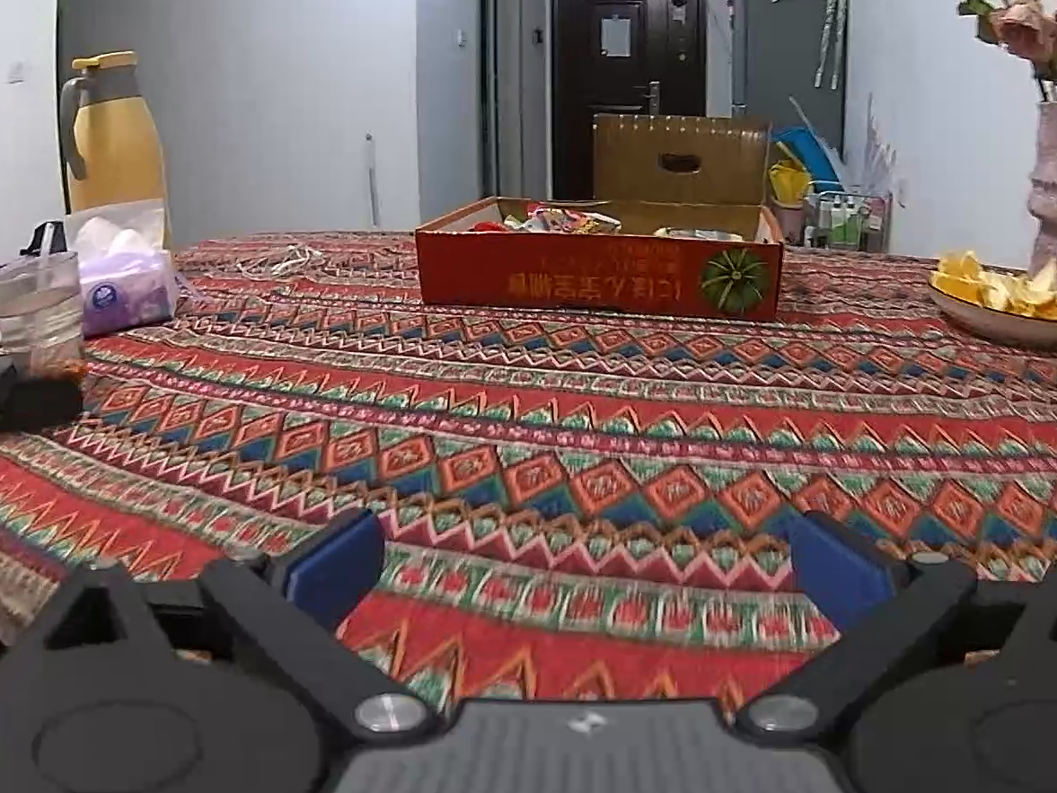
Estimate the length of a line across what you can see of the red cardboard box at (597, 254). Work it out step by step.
True span ≈ 31.7 cm
Endpoints: (417, 246), (781, 264)
Span in pixels = √((781 - 417)² + (264 - 246)²) = 364 px
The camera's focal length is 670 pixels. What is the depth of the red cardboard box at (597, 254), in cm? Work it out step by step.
Distance from the camera = focal length · true span / span in pixels = 670 · 31.7 / 364 = 58.3 cm
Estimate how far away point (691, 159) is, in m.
1.402
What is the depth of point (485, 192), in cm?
390.0
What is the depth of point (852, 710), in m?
0.057
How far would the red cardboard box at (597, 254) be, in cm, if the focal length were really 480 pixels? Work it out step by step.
Distance from the camera = focal length · true span / span in pixels = 480 · 31.7 / 364 = 41.8 cm
